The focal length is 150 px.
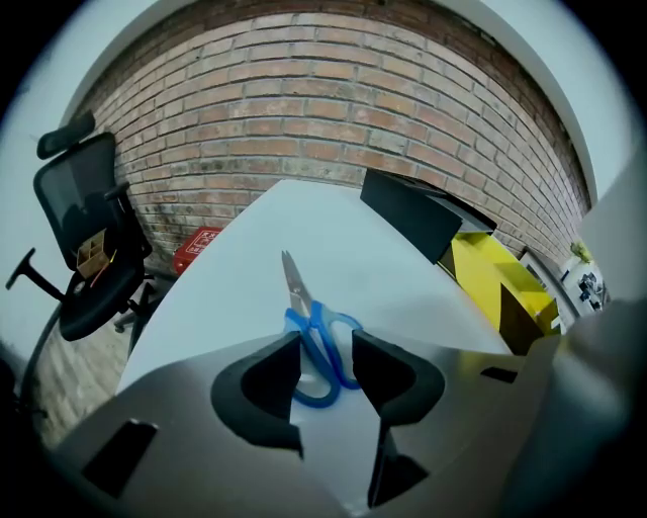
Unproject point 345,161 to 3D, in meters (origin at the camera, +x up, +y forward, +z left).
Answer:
(0.285, 0.403, -0.062)

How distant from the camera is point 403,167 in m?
0.398

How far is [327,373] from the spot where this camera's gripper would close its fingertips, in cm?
3.3

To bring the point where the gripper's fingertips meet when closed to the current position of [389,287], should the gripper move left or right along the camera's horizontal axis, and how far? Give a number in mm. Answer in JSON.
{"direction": "right", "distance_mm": 65}

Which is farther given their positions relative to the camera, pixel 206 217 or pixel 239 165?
pixel 206 217

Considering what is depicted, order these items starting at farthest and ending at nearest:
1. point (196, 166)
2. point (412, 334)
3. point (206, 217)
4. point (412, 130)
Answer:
point (206, 217), point (196, 166), point (412, 130), point (412, 334)

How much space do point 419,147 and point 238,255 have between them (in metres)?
0.539

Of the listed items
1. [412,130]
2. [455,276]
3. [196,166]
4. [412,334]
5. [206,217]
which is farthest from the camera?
[206,217]

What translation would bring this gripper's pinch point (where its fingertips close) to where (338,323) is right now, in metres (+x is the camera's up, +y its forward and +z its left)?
(0.000, 0.010, -0.004)

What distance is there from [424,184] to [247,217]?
1.340ft

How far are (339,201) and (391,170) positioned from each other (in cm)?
23.3

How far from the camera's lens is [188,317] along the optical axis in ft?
0.342

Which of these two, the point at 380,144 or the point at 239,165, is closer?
the point at 380,144

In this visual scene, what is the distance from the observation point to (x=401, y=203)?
24.8 centimetres

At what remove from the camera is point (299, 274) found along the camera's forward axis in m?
0.161

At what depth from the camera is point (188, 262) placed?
0.409 m

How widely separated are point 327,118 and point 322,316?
475mm

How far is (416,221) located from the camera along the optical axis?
22.5cm

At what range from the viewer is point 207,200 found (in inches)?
19.11

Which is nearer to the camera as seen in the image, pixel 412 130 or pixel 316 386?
pixel 316 386

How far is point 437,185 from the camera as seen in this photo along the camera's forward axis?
0.418 metres

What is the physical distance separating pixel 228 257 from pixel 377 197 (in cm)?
29.9

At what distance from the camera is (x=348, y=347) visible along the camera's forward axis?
0.344 feet

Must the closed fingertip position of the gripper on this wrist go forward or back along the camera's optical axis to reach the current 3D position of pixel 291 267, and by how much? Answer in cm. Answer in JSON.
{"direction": "forward", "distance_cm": 5.7}

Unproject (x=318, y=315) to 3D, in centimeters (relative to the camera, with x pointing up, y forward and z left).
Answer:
(-4.7, 12.2, 0.4)

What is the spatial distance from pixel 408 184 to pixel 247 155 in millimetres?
461

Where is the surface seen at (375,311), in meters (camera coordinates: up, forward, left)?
(-0.051, 0.137, -0.049)
